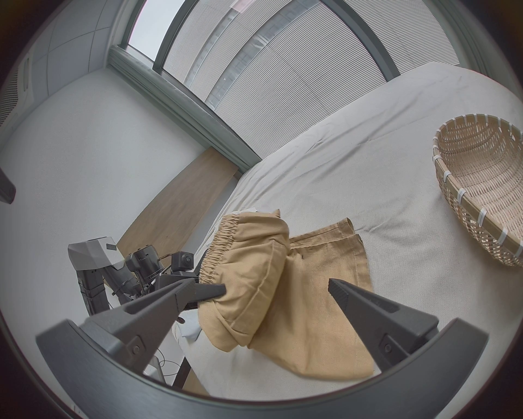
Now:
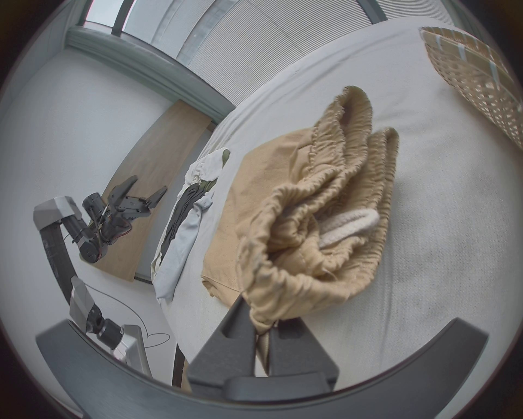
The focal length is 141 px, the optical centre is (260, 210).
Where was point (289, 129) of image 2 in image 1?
[316, 215]
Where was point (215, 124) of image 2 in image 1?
[241, 173]
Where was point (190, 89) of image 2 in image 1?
[222, 139]
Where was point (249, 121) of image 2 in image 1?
[277, 187]
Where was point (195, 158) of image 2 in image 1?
[222, 204]
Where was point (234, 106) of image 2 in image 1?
[260, 159]
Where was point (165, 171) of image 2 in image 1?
[193, 213]
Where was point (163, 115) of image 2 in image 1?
[196, 160]
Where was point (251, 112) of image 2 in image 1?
[279, 177]
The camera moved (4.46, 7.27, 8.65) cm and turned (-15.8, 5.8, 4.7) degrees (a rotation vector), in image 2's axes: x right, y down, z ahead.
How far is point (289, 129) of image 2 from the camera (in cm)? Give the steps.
Match in image 1: (316, 215)
Lens distortion: too large to triangulate
Depth by eye ≈ 26.7 cm
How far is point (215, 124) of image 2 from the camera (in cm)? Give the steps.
Match in image 1: (241, 173)
Lens distortion: too large to triangulate
Depth by eye ≈ 126.0 cm
